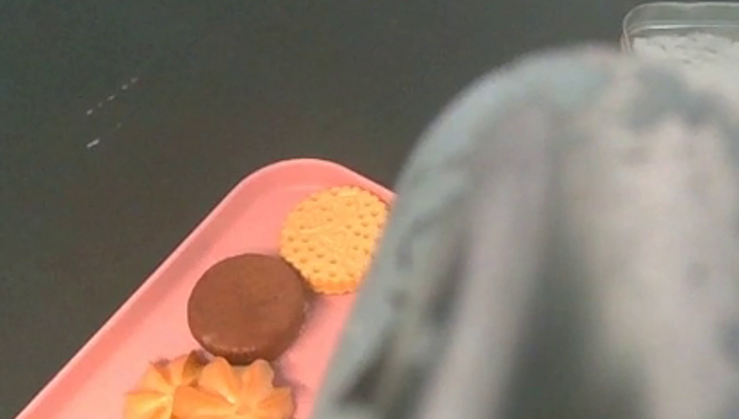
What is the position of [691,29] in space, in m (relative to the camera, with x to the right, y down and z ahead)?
(0.165, -0.092, 0.383)

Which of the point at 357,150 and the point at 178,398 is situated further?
the point at 357,150

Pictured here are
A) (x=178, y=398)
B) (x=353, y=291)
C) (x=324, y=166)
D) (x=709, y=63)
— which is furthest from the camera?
(x=709, y=63)

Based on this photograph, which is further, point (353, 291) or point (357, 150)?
point (357, 150)

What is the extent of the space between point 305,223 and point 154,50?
0.146m

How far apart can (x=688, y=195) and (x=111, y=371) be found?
0.801 feet

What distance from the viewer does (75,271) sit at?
0.333m

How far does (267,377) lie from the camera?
281mm

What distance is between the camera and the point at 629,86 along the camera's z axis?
359 millimetres

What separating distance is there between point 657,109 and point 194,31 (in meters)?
0.237

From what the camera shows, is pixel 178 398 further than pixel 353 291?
No

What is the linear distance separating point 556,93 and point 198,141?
0.169 m

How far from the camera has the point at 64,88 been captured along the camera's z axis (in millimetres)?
396

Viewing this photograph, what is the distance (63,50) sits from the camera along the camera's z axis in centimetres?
41.2

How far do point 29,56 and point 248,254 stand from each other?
0.186m

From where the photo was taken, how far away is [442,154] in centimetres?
34.5

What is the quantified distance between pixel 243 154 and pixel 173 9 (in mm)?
111

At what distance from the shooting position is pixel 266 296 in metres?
0.296

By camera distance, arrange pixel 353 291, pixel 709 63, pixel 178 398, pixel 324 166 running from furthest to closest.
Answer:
pixel 709 63, pixel 324 166, pixel 353 291, pixel 178 398

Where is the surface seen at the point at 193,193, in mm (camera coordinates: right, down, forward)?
(-77, -7, 353)

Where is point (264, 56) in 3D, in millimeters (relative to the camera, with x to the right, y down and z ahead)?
(-52, -77, 400)

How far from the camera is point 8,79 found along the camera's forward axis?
403mm

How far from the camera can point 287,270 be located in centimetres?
30.3
